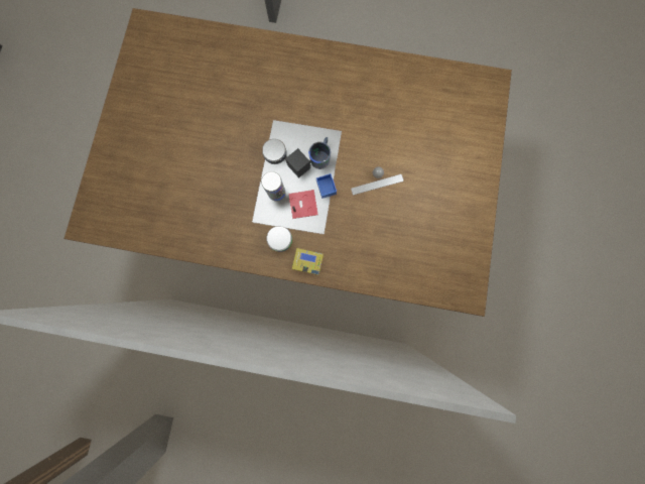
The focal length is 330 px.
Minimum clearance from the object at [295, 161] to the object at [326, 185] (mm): 48 millimetres
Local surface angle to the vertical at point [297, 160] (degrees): 89 degrees
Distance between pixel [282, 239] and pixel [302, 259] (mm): 96 millimetres
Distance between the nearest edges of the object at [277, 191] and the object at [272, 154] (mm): 69 millimetres
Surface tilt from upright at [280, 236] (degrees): 90 degrees
